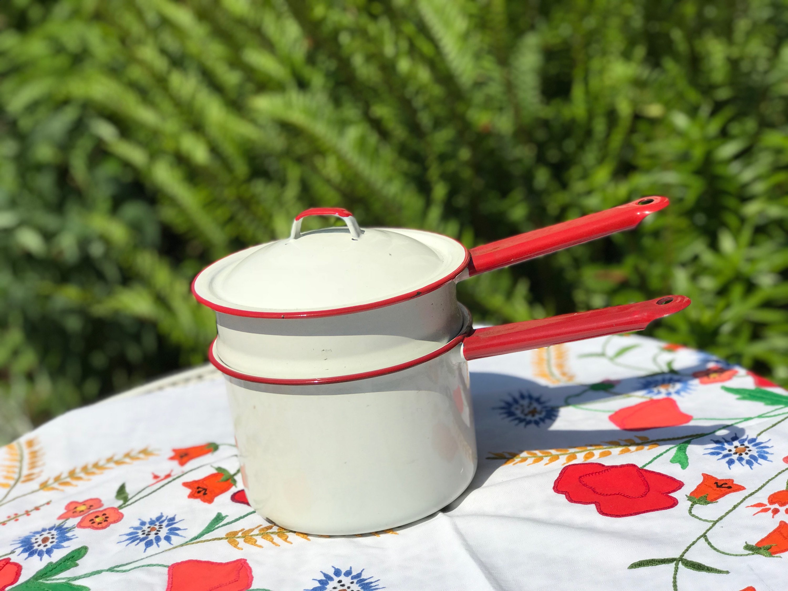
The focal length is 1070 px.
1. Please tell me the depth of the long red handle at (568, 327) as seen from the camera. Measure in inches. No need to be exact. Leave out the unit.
27
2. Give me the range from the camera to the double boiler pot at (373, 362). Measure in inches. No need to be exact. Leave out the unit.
26
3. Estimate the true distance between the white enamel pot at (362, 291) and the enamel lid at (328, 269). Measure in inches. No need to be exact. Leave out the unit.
1
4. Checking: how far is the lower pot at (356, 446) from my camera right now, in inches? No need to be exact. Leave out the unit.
26
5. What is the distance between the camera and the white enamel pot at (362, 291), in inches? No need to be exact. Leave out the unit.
26
